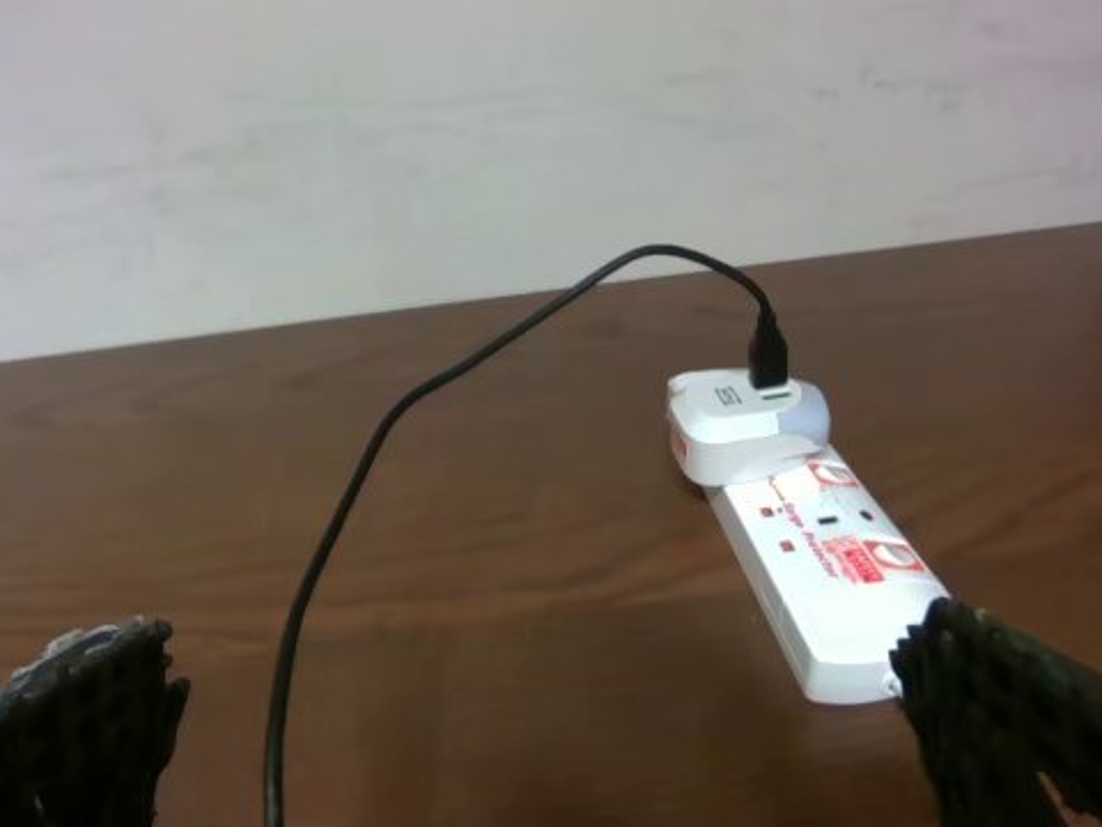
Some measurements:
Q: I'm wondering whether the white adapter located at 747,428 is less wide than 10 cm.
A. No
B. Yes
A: B
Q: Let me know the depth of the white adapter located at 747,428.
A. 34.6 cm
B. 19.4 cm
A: A
